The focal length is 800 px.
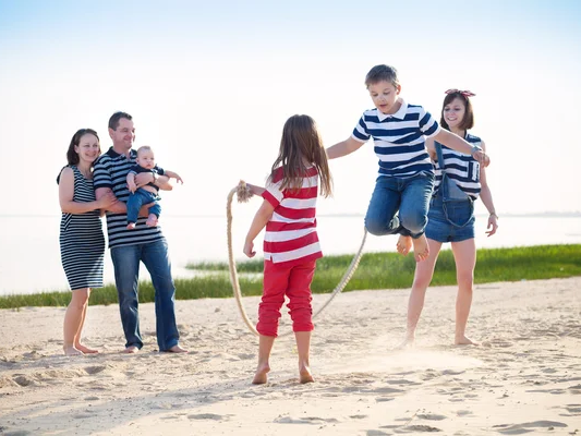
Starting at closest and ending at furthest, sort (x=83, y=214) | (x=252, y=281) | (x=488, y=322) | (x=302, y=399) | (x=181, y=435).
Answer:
(x=181, y=435) < (x=302, y=399) < (x=83, y=214) < (x=488, y=322) < (x=252, y=281)

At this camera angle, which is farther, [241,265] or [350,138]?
[241,265]

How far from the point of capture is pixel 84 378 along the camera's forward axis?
5.91m

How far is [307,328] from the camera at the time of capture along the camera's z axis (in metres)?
5.45

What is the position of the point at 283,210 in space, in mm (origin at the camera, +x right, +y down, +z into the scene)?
(-44, -47, 5281)

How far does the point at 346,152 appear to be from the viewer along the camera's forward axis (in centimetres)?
592

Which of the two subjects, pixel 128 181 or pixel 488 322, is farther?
pixel 488 322

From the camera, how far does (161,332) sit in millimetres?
7067

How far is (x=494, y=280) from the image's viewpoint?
15.3 metres

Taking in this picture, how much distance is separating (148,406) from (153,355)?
2056 mm

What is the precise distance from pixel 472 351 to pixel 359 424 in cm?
274

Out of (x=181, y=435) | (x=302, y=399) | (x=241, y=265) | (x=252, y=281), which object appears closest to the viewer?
(x=181, y=435)

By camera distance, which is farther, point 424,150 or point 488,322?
point 488,322

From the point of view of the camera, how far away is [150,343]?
7851 millimetres

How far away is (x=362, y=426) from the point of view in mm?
4104

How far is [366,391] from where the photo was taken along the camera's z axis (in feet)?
16.5

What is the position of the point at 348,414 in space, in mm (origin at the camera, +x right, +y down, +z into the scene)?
(318, 1082, 4373)

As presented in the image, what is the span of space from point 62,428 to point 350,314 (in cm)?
616

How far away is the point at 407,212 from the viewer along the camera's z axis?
18.3ft

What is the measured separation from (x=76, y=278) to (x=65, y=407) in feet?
6.58

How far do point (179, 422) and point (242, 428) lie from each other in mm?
414

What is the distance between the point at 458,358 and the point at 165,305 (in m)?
2.57

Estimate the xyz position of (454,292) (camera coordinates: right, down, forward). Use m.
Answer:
(2.68, 1.22, 13.06)
